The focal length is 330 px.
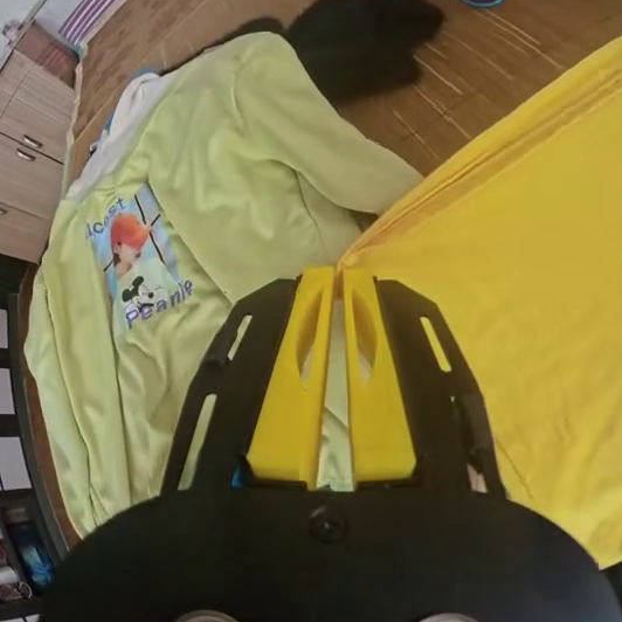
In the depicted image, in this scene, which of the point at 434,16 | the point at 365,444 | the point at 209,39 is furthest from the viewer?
the point at 209,39

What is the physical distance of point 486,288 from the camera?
0.219 meters

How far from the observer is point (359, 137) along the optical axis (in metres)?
0.269

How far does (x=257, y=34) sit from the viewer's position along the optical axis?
31.9cm

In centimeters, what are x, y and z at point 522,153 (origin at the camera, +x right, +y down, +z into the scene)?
(18.4, -13.3, 22.8)

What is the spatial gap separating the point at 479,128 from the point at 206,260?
307mm

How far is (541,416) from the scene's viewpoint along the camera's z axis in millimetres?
191

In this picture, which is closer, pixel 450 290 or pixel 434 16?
pixel 450 290

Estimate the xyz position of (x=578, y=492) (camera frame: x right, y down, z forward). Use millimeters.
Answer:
(195, 147, 179)

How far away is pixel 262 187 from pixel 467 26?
0.329 m

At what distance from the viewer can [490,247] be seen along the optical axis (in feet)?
0.729

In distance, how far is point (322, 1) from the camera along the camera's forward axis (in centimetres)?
33.2

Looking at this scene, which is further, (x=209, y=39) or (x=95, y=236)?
(x=209, y=39)

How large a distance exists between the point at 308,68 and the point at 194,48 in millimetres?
448

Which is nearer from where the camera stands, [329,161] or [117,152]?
[329,161]

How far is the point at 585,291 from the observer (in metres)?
0.194

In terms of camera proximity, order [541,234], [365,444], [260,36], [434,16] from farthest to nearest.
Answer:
1. [260,36]
2. [434,16]
3. [541,234]
4. [365,444]

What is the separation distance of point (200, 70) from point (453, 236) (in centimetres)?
39.1

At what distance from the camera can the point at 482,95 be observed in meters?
0.265

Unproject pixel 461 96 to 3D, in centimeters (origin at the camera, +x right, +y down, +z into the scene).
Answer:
(15.6, -22.3, 27.5)

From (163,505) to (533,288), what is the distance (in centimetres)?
25.2

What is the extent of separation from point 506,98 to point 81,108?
127.6cm

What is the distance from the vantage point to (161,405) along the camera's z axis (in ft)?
1.072
